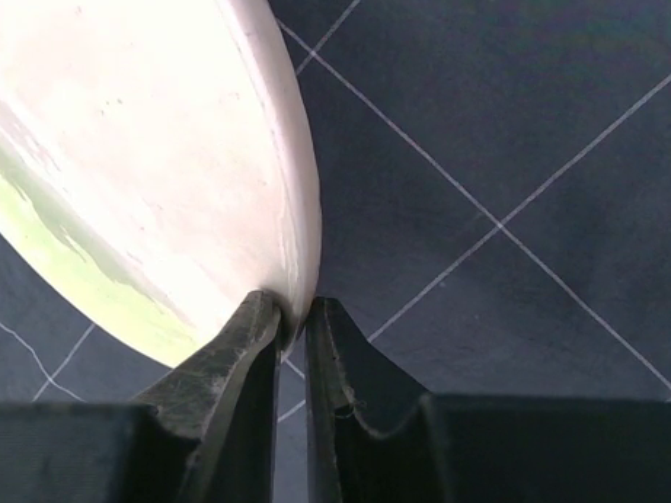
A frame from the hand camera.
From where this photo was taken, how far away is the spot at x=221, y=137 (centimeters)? 12.9 cm or so.
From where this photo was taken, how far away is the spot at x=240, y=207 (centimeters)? 13.7 cm or so.
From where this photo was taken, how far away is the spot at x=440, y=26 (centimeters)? 18.5 cm or so.
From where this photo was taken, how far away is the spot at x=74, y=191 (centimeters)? 16.4 cm or so.
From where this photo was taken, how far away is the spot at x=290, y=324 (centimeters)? 13.9 cm or so.
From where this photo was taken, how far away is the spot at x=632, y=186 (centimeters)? 19.1 cm or so.
